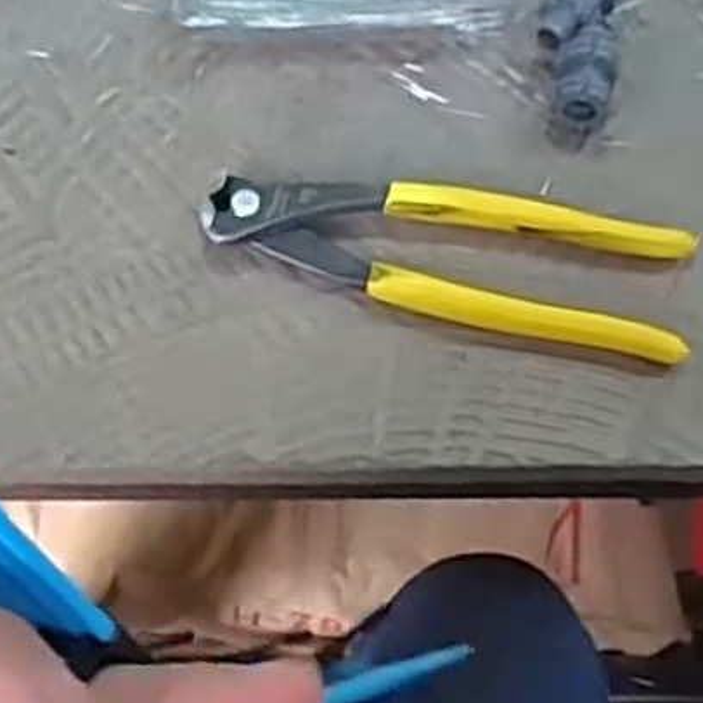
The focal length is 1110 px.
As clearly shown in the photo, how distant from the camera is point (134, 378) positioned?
36.4 centimetres

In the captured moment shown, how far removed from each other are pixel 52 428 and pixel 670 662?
0.769 meters

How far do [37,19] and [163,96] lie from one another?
2.50 inches

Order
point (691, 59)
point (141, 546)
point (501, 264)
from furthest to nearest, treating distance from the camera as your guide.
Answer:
point (141, 546) → point (691, 59) → point (501, 264)

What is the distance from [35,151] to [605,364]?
0.217 metres

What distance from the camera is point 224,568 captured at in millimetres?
915

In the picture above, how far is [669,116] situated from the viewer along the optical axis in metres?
0.418

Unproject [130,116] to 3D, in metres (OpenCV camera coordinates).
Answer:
(-0.083, -0.088, 0.409)

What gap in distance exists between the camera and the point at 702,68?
42.7 cm

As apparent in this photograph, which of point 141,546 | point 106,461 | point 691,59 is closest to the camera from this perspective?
point 106,461

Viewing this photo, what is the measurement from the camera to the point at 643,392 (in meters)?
0.368

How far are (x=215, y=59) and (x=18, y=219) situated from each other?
9.7cm

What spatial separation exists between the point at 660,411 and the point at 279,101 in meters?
0.178

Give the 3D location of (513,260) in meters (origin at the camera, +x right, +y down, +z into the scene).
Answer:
(0.057, -0.032, 0.389)

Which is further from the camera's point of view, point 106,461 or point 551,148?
point 551,148

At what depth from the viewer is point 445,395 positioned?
365 millimetres

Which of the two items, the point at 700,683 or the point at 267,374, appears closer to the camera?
the point at 267,374

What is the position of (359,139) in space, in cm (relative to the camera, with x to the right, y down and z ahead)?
(0.3, -7.9, 41.2)

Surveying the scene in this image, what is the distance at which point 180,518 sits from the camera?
90.8cm

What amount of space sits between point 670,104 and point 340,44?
0.421ft

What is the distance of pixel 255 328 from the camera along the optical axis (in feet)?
1.221

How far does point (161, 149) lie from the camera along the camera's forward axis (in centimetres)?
40.2

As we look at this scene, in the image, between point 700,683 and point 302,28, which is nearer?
point 302,28
